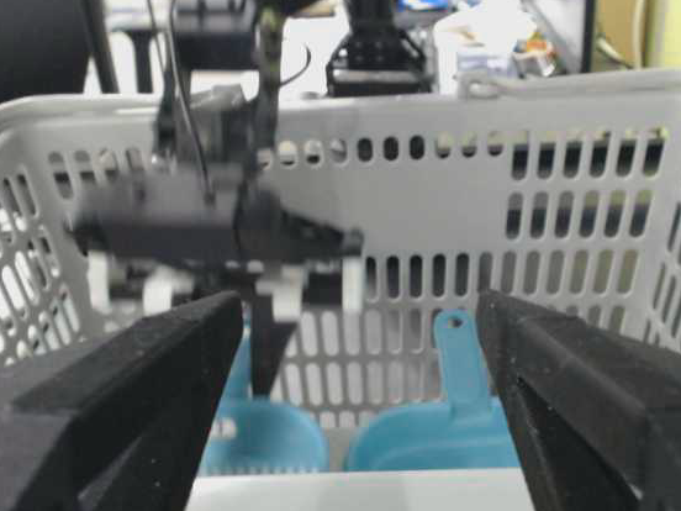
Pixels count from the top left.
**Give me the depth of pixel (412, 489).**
Approx. 212mm.

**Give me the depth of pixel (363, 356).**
Approx. 502mm.

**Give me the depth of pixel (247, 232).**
Approx. 360mm.

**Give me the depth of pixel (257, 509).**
Approx. 210mm.

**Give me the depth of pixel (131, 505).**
Approx. 118mm.

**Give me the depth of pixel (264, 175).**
Approx. 459mm.

